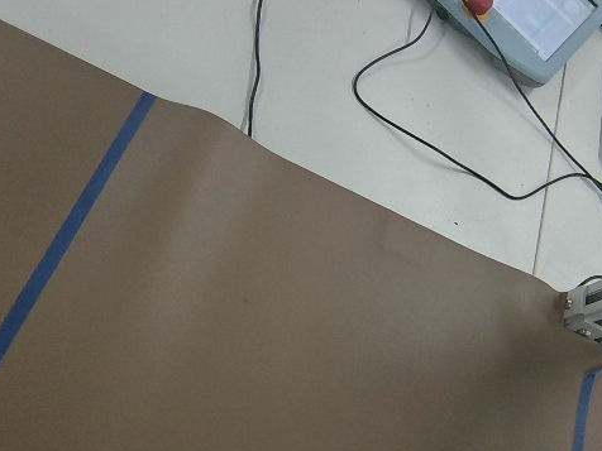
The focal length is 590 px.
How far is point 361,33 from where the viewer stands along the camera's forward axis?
67.5 cm

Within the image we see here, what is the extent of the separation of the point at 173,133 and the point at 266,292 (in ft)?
0.43

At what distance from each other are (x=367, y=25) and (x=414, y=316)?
39.0 centimetres

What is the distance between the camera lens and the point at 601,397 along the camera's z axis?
0.46m

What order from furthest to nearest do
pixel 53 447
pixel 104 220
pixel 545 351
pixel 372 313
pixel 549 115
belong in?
pixel 549 115, pixel 545 351, pixel 372 313, pixel 104 220, pixel 53 447

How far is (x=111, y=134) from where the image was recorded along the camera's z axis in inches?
16.33

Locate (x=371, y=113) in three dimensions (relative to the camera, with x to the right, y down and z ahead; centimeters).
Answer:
(7.6, -12.1, 63.5)

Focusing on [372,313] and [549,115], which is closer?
[372,313]

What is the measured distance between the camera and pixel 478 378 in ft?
1.41

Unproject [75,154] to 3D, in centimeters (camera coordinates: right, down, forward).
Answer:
(-15.0, -4.7, 40.1)

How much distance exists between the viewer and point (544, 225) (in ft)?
2.13

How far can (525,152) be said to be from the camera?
2.245 feet

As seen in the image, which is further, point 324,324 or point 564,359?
point 564,359

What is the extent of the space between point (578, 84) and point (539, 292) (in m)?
0.42

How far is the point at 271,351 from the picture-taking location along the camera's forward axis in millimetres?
390

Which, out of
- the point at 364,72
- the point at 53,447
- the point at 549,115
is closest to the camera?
the point at 53,447

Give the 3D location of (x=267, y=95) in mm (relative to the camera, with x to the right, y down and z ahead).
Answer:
(-33, -131, 602)

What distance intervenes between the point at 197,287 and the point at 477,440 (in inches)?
8.84

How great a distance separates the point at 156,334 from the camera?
37.2 centimetres

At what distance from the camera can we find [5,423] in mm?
328

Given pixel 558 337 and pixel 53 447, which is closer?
pixel 53 447

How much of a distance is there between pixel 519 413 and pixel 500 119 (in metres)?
0.38

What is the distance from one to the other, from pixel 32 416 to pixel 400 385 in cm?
23.2
